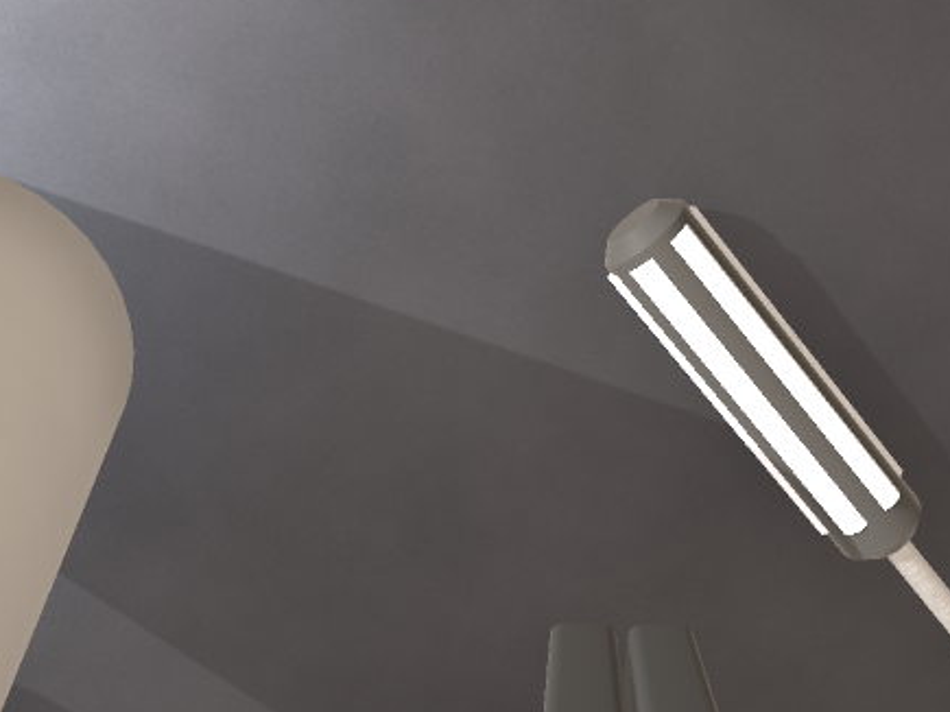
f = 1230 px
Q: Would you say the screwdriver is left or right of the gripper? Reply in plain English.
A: The screwdriver? right.
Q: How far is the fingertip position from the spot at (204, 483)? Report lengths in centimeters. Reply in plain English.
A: About 14.6 centimetres straight-line.
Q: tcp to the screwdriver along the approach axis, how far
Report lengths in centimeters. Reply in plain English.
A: Estimated 10.4 centimetres.
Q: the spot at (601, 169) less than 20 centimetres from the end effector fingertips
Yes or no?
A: Yes
